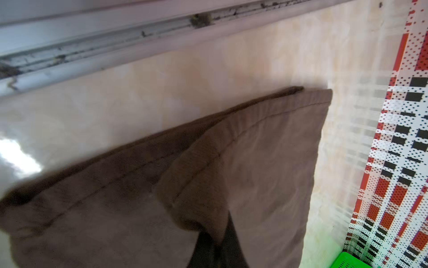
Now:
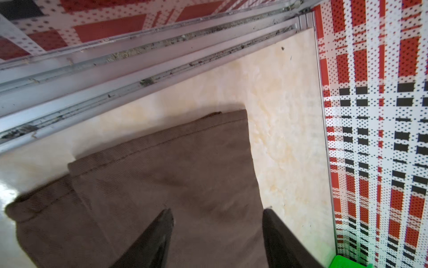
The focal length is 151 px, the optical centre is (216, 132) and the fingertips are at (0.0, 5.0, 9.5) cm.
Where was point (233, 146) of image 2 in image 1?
[306, 136]
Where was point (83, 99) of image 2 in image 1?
[102, 29]
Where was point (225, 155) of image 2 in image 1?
[296, 147]
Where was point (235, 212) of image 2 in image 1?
[288, 213]
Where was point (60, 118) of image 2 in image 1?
[61, 59]
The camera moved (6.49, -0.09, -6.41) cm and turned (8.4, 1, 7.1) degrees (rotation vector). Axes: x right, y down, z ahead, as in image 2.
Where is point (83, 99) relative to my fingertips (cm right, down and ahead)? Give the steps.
Same point in image 1: (102, 29)
Lens distortion: small
Corrected for the turn = (102, 29) rotated by (-8.4, -1, -7.1) degrees = (97, 71)
Shift in y = 71 - 99 = -28 px
Pixels from centre = 71 - 132 = -61 px
Depth = (focal length * move down - pixels from centre * move ahead) / shift = (151 * (-0.09) - (-61) * (-6.41)) / (-28) = (-13.59 - 391.01) / (-28) = -404.6 / (-28) = 14.5 cm
Right of the camera: about -12.8 cm
Down from the camera: about -3.0 cm
From the fingertips = (right, down, depth) - fingertips = (-12.8, -3.0, 14.5) - (0.0, 5.0, 9.5) = (-12.8, -8.0, 5.0) cm
Between the fingers? no
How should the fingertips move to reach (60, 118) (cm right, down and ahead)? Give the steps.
Same point in image 1: (61, 59)
Lens distortion: small, but non-square pixels can throw off triangulation
Estimated depth: about 14.5 cm
Right of the camera = (x - centre x) * depth / focal length = (60 - 216) * 14.5 / 151 = -15.0 cm
Down from the camera = (y - centre y) * depth / focal length = (118 - 132) * 14.5 / 151 = -1.3 cm
From the fingertips = (right, down, depth) - fingertips = (-15.0, -1.3, 14.5) - (0.0, 5.0, 9.5) = (-15.0, -6.3, 5.0) cm
Between the fingers? no
